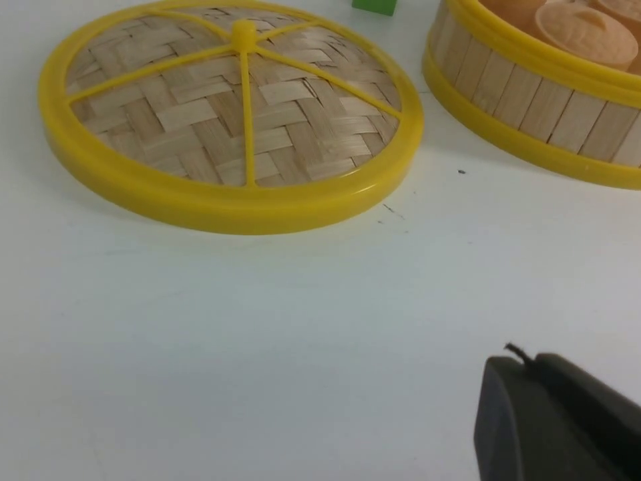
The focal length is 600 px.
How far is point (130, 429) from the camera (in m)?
0.212
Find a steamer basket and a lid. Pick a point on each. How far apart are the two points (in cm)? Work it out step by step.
Steamer basket: pixel (610, 125), depth ≈ 33.7 cm
Lid: pixel (236, 95), depth ≈ 31.8 cm
Gap across the image ≈ 20.7 cm
Depth gap = 33.7 - 31.8 = 1.9 cm
Distance = √(gap across the image² + depth gap²) = √(20.7² + 1.9²) = 20.8 cm
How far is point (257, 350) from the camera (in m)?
0.242
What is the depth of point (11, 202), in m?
0.283
